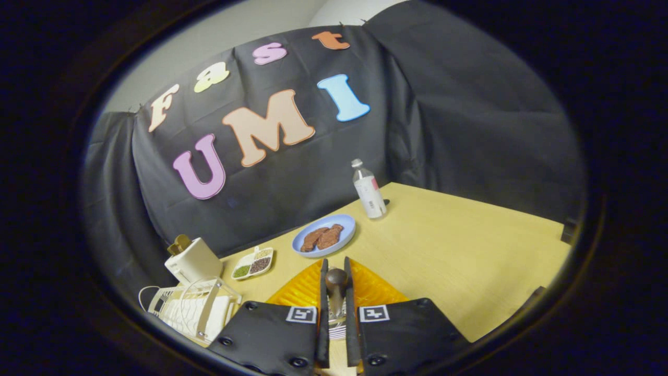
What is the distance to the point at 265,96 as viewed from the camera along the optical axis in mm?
643

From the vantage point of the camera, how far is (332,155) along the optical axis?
75.6 centimetres

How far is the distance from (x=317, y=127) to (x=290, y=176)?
11.25 inches

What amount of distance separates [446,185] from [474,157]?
0.261 metres

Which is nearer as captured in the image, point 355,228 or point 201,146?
point 355,228

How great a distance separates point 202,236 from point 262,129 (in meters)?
0.720

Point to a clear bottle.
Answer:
(369,190)

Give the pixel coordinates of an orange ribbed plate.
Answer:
(302,290)

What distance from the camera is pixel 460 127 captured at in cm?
60.2

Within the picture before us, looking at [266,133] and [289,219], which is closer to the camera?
[266,133]

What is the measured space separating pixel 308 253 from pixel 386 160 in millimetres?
590

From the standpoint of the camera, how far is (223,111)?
23.79 inches

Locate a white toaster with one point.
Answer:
(192, 259)

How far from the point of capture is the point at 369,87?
69.4 cm

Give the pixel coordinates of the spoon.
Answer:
(336, 286)

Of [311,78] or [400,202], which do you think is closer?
[400,202]

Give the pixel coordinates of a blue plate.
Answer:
[344,230]

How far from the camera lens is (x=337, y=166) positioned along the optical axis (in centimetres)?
76.5

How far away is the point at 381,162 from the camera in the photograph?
2.501ft

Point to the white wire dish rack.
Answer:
(190, 308)

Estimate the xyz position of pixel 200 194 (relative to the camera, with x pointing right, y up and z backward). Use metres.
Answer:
(-0.694, 0.005, -0.650)

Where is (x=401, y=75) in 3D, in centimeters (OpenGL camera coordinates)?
(35.4, 76.8, -67.8)

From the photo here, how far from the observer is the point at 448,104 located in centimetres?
58.6
